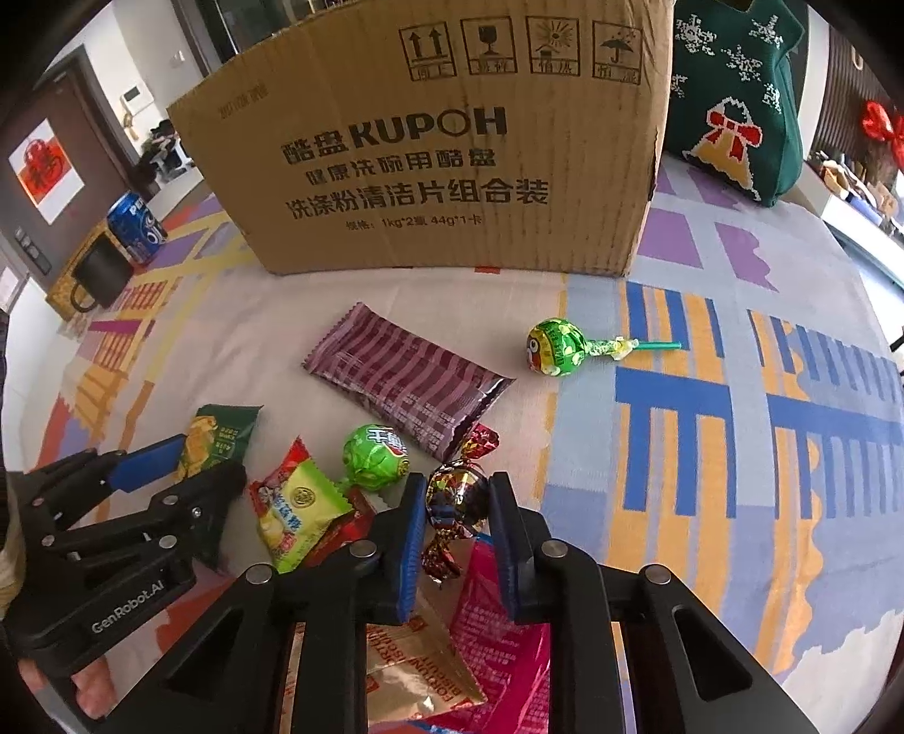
The green lollipop at (374, 454): how wide? 2.4 cm
Length of the straight line joining the green lollipop at (374, 454) and the pink packet at (507, 656)? 8.2 cm
Which one's further back, the green lollipop at (374, 454) or the pink packet at (507, 656)? the green lollipop
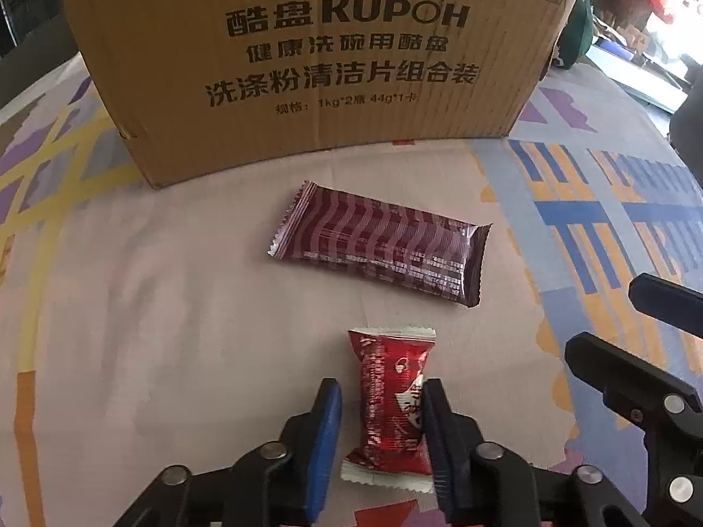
Length of the straight line joining the maroon striped packet at (422, 250) and the small red wrapper at (391, 356)? 5.4 cm
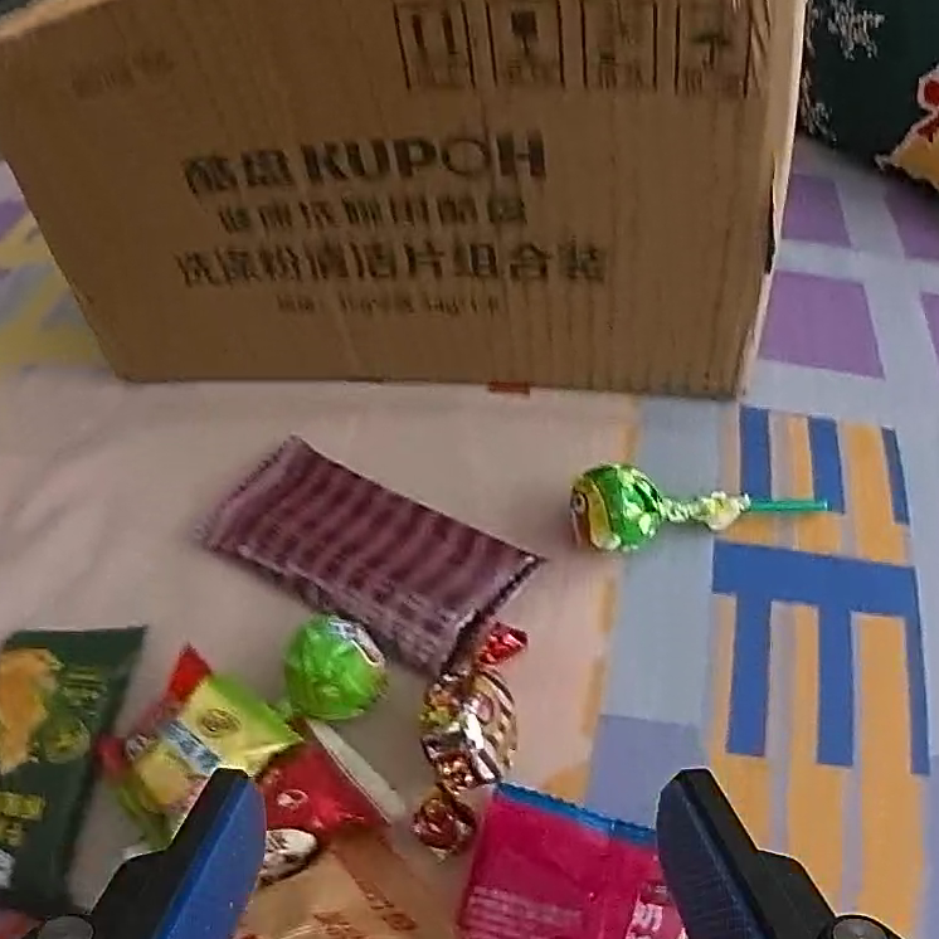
Length of the straight line joining the pink packet at (572, 918) and the green lollipop at (334, 669)? 7.6 cm
